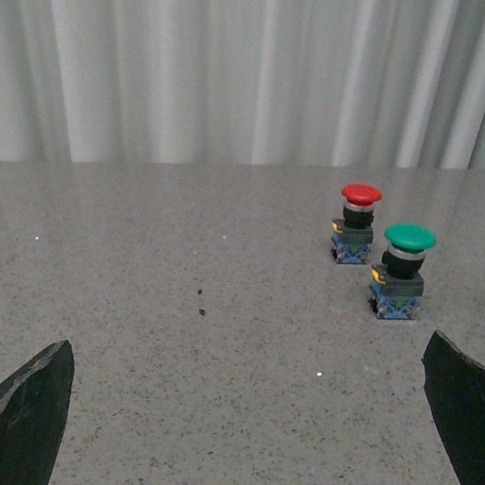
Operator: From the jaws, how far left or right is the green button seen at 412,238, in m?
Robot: Right 0.152 meters
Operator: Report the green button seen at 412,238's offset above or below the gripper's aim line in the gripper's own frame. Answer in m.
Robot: Down 0.078 meters
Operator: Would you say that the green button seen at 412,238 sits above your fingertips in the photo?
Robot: Yes
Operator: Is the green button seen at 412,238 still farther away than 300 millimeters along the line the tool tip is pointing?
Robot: No
